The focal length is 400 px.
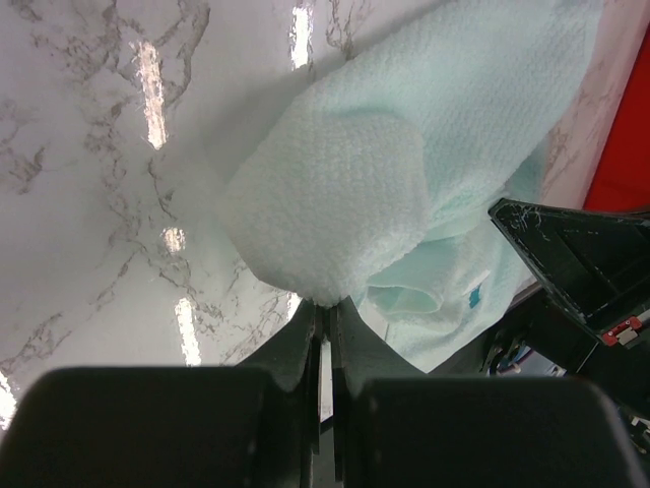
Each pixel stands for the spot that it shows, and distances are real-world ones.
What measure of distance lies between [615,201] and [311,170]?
420 millimetres

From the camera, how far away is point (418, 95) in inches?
7.15

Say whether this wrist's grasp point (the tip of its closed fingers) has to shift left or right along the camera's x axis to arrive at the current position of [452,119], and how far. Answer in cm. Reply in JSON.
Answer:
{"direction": "right", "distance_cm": 6.2}

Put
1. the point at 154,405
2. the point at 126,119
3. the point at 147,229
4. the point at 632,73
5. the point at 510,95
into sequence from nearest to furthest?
1. the point at 154,405
2. the point at 126,119
3. the point at 147,229
4. the point at 510,95
5. the point at 632,73

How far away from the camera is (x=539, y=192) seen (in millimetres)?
325

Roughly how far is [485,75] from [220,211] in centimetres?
14.9

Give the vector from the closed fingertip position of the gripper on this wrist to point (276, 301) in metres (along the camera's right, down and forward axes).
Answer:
(-0.026, 0.010, 0.054)

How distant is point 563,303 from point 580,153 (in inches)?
8.65

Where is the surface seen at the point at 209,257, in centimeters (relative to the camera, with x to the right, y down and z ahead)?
(-5.0, 0.5, 16.5)

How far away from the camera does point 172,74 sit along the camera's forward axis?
12.4 cm

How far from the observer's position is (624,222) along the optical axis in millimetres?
216

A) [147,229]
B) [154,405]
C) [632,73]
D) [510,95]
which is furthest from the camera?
[632,73]

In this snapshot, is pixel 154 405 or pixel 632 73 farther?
pixel 632 73

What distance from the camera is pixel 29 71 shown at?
0.338ft

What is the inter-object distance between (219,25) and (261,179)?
5.1cm

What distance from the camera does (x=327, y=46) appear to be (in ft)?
0.508

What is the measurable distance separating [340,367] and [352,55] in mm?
134

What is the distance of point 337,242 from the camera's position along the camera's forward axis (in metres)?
0.132

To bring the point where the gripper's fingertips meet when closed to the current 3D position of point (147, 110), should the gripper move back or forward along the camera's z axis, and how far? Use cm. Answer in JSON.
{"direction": "back", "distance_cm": 2.5}

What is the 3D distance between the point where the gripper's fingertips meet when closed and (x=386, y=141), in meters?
0.064

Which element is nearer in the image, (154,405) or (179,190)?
(154,405)

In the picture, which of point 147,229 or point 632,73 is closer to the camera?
point 147,229

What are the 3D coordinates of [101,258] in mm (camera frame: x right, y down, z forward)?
(-79, 4, 136)

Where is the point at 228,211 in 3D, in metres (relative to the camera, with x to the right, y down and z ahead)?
(-0.037, -0.012, 0.144)

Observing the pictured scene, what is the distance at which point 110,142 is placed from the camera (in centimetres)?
12.2

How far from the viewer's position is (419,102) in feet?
0.602
